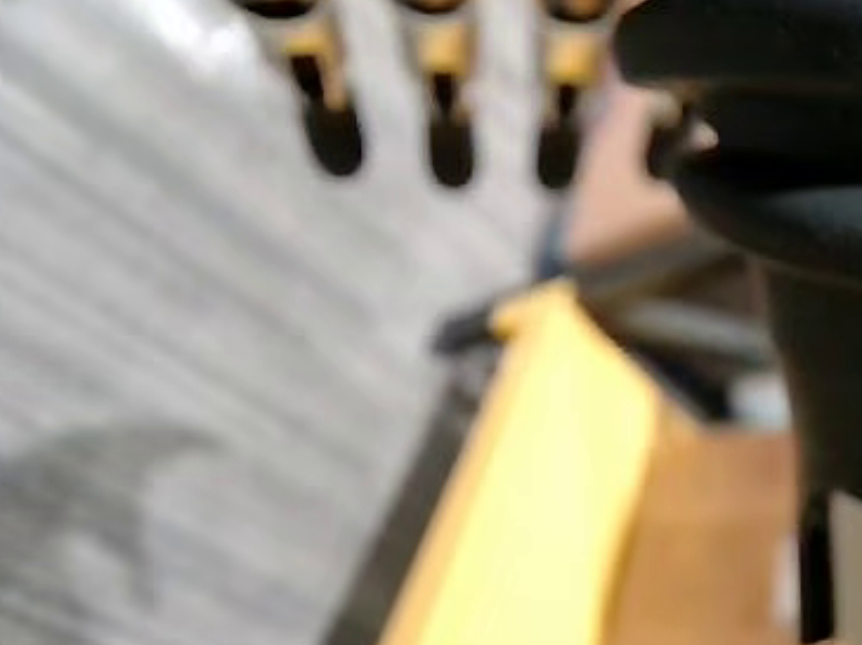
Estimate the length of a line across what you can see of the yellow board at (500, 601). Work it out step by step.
Physical span ≈ 16.1 cm
Endpoints: (413, 568), (603, 641)
Span in the image = sqrt((603 - 413)^2 + (641 - 568)^2) = 204 px
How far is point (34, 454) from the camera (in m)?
0.535
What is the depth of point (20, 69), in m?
0.583
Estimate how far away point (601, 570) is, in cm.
59.1
